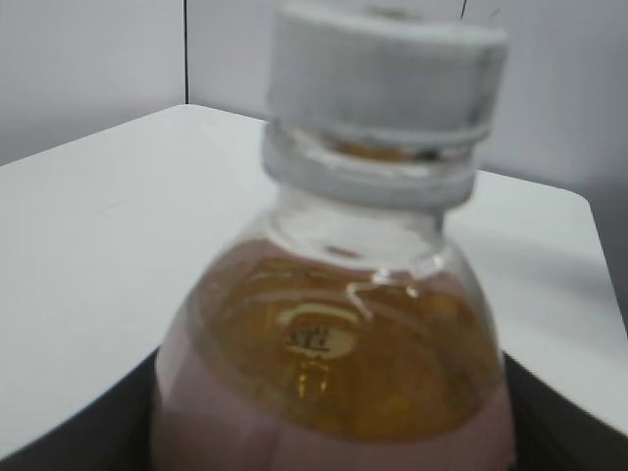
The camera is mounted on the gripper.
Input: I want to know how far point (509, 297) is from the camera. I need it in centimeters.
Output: Roughly 38.8 cm from the viewpoint.
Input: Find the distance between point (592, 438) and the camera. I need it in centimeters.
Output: That's 8.3 cm.
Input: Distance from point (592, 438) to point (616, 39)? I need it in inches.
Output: ~22.8 in
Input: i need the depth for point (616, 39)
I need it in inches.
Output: I'd say 20.9 in.
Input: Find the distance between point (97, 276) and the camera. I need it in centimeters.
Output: 35.1 cm or so.
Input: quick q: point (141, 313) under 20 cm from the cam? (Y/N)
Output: N
